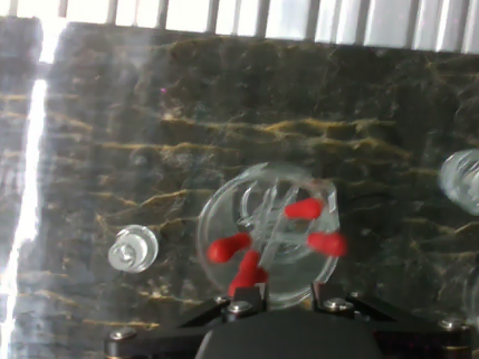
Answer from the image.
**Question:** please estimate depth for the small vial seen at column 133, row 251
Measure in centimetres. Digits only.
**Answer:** 40.1

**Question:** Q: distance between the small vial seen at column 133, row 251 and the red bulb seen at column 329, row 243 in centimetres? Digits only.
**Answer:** 17.2

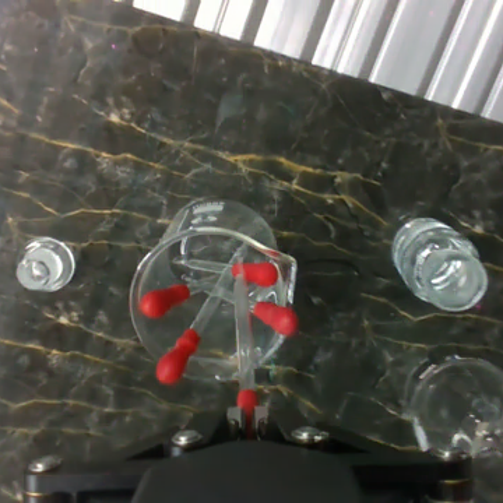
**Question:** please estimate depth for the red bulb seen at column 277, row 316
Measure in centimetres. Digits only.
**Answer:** 32.0

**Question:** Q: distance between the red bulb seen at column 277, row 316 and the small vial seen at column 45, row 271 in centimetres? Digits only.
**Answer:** 18.7

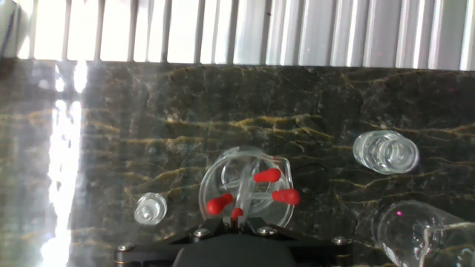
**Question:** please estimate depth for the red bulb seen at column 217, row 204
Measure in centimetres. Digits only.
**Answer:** 29.6

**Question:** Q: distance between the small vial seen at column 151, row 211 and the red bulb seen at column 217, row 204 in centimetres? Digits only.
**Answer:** 13.7

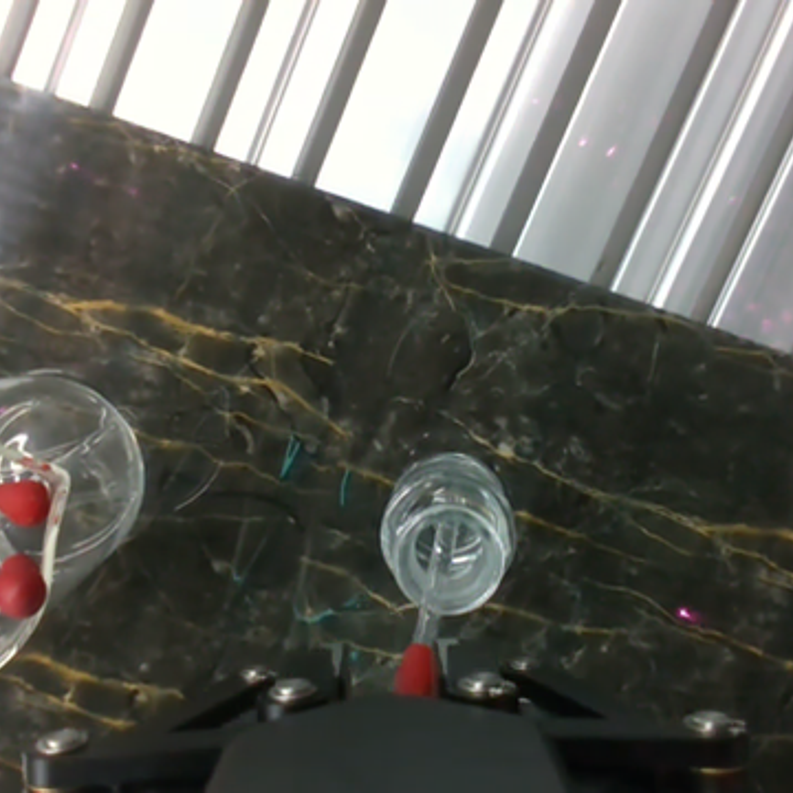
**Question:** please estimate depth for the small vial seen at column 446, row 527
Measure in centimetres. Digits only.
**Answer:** 32.7

